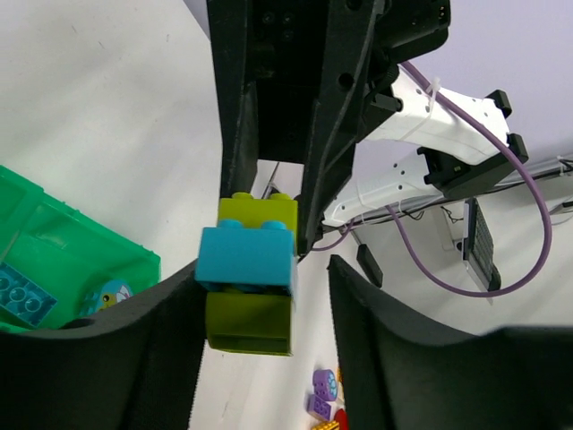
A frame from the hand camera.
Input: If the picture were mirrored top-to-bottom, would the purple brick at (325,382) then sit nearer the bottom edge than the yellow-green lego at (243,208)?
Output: No
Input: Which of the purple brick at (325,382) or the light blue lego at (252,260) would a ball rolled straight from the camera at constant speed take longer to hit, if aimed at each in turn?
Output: The purple brick
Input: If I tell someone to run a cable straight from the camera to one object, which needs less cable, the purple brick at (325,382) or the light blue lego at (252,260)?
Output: The light blue lego
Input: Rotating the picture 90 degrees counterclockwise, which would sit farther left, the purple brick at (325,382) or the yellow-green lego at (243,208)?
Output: The yellow-green lego
